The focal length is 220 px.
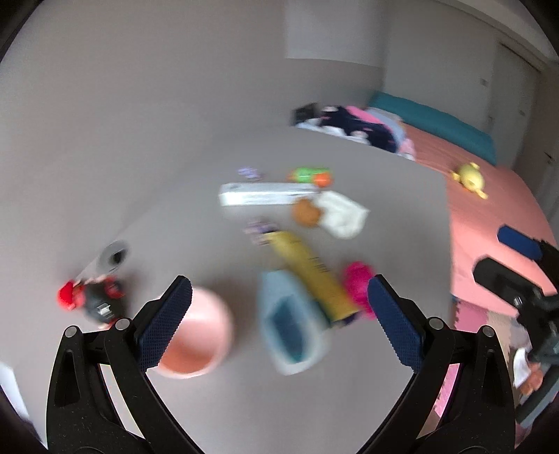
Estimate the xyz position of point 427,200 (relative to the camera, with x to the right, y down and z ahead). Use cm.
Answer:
(29.5, -4.5, 35.7)

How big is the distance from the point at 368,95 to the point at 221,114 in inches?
61.11

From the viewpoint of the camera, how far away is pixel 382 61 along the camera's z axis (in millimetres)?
1684

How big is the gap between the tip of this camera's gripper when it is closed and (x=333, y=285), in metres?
0.11

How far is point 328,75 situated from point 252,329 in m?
0.93

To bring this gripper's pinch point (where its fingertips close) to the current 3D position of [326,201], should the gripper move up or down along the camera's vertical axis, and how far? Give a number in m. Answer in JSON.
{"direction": "up", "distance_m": 0.067}

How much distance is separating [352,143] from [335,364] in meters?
0.52

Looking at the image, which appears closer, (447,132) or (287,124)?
(287,124)

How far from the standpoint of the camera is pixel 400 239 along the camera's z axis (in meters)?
0.29

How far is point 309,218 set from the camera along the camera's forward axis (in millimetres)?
282

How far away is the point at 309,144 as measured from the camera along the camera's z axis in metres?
0.51

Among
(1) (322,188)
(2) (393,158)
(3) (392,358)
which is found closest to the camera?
(3) (392,358)

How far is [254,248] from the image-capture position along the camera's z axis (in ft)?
0.92

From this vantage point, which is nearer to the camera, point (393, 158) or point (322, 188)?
point (322, 188)

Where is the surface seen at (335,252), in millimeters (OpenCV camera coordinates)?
(73, 38, 276)

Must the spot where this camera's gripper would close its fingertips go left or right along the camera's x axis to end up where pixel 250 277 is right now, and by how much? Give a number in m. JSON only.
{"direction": "left", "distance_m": 0.035}

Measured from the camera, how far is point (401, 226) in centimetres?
30.8

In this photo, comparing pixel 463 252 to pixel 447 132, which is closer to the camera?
pixel 463 252

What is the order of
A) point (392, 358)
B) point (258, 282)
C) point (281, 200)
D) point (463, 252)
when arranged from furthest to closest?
point (463, 252) → point (281, 200) → point (258, 282) → point (392, 358)

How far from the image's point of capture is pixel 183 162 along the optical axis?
14.74 inches

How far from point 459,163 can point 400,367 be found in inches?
62.73

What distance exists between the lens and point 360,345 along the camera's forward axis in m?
0.19

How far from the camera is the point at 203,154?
0.41m

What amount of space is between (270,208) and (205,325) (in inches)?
7.86

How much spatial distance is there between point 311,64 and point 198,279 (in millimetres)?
734

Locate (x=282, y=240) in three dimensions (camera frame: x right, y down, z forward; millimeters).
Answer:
(2, 20, 263)

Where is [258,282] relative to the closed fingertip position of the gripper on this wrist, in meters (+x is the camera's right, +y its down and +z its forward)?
(-0.026, 0.034, 0.114)
